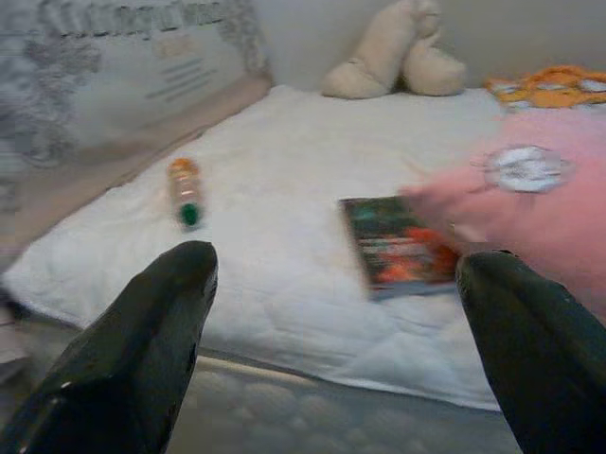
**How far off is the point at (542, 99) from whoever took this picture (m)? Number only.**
1.080

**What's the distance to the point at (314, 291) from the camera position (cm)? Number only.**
46.0

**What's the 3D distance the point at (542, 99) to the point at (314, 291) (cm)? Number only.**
100.4

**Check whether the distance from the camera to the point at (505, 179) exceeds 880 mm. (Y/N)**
N.

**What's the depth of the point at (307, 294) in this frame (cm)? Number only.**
45.9

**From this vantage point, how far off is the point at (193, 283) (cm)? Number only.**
8.3

